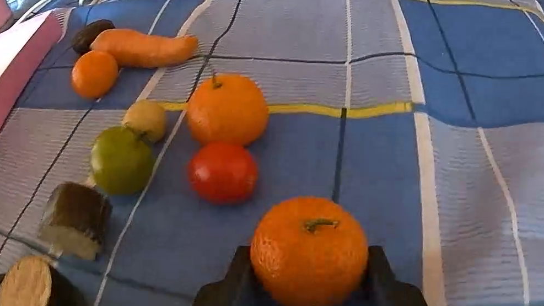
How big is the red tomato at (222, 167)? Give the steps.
Physical size ≈ 2.6 cm
Edge pixels: (222, 142), (222, 204)
Size in the image = 204 - 142 = 62 px
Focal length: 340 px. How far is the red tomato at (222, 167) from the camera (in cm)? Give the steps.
Depth = focal length * physical size / size in the image = 340 * 2.6 / 62 = 14.3 cm
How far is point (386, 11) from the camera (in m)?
0.237
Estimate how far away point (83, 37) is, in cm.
23.3
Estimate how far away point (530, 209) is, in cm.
13.0
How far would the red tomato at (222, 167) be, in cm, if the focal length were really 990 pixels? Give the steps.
Depth = focal length * physical size / size in the image = 990 * 2.6 / 62 = 41.5 cm
